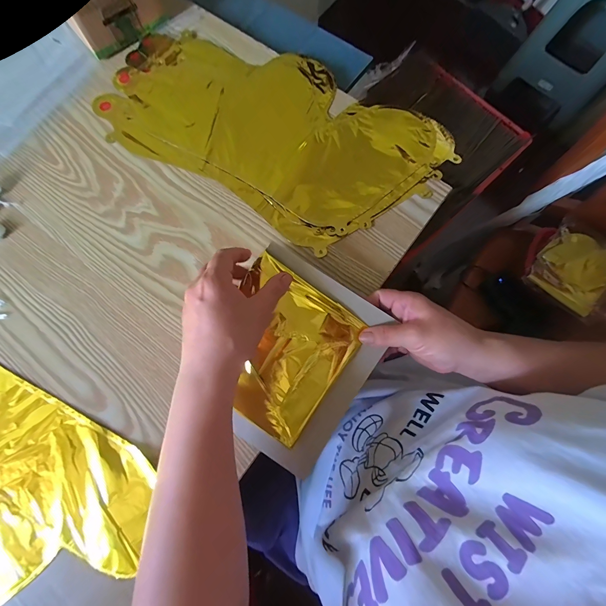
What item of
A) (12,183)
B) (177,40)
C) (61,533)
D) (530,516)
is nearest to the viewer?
(530,516)

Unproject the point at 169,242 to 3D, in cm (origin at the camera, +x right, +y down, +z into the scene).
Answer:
(-16.6, -7.5, 36.4)

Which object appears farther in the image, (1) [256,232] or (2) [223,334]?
(1) [256,232]

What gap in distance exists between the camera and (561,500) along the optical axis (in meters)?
0.16

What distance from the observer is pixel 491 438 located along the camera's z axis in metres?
0.20

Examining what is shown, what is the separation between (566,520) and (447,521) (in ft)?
0.20

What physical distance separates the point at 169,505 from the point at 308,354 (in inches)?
6.68

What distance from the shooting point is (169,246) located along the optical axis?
36.3cm

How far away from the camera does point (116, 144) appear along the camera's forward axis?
1.314ft

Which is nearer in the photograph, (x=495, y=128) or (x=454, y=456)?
(x=454, y=456)

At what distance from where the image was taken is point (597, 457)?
0.17m

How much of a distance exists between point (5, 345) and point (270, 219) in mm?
343

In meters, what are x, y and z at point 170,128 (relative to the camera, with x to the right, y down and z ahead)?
(-0.182, -0.240, 0.403)

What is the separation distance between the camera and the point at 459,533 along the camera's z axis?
0.572 ft

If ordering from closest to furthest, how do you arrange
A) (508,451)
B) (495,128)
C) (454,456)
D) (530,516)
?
(530,516)
(508,451)
(454,456)
(495,128)

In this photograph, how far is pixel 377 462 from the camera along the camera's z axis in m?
0.31

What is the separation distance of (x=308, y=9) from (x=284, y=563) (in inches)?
69.84

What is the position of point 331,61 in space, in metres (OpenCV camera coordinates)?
(0.046, -0.381, 0.461)

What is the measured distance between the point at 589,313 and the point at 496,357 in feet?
1.71

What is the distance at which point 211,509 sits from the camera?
217mm

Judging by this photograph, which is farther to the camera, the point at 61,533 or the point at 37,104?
the point at 37,104

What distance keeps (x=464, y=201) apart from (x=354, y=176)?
1.473 feet

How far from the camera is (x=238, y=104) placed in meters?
0.41
